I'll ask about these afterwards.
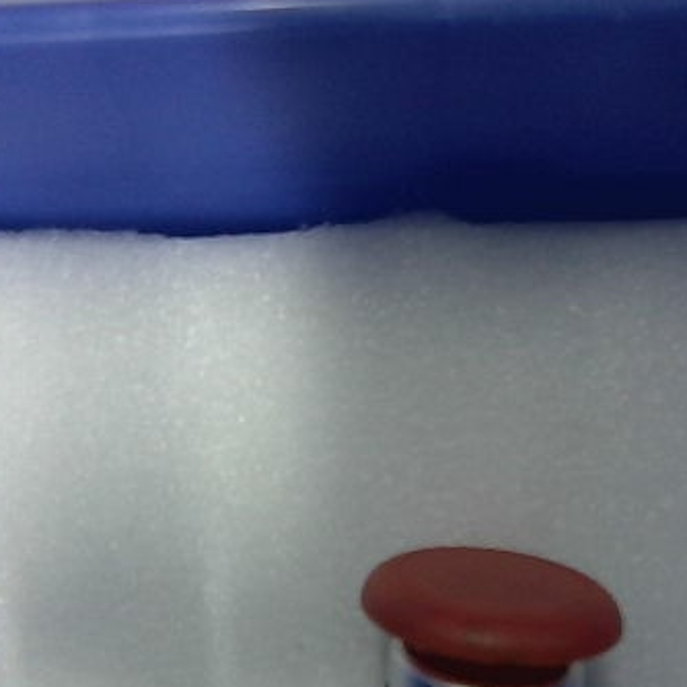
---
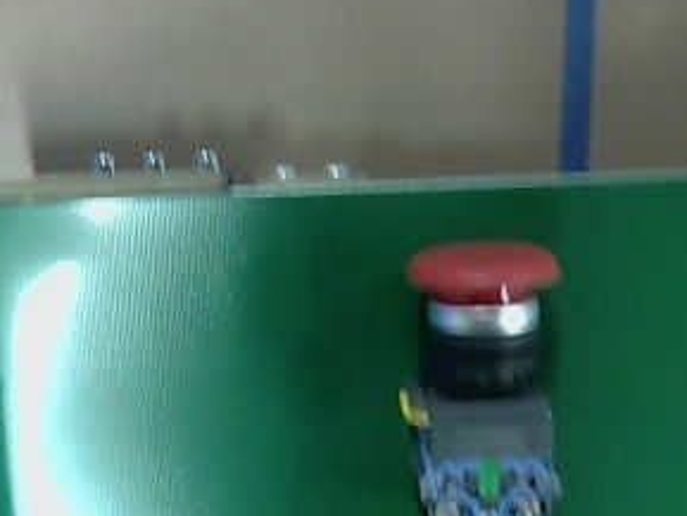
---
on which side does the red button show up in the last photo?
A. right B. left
A. right
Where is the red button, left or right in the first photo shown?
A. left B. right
B. right
